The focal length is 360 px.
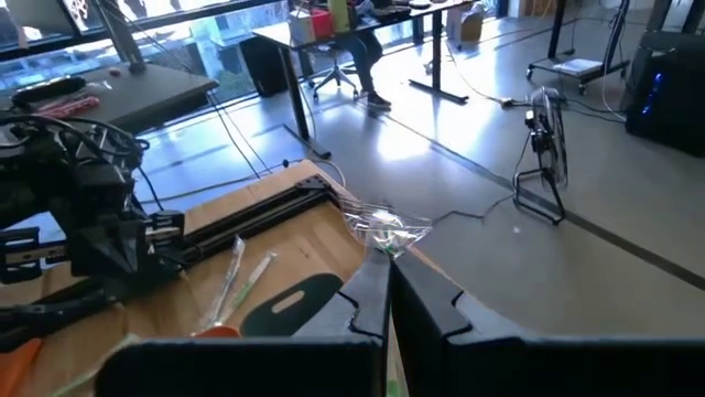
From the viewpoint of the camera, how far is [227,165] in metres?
2.67

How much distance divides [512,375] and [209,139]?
3319mm

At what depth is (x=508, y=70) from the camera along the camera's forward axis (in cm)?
347.4

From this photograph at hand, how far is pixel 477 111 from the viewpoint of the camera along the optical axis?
289.9 centimetres

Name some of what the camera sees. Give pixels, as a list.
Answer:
- wrapped toothbrush (379,234)

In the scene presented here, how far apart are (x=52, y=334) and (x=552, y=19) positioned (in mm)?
5595

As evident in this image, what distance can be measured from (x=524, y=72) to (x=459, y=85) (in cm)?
66.6

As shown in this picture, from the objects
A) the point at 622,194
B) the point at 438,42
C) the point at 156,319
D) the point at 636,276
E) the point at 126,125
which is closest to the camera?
the point at 156,319

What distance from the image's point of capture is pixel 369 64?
2966 mm

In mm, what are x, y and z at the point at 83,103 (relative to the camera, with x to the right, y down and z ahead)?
(-760, -263, 972)

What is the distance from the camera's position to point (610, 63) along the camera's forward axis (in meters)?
3.00

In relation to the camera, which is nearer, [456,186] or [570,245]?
[570,245]

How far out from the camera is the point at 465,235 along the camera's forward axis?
182.3 centimetres

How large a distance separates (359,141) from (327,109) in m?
0.73

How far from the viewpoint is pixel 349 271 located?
0.60 m

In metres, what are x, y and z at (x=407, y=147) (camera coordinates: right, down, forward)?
(0.342, -0.375, 2.596)

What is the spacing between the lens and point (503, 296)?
59.23 inches

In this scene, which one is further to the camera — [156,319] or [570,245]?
[570,245]
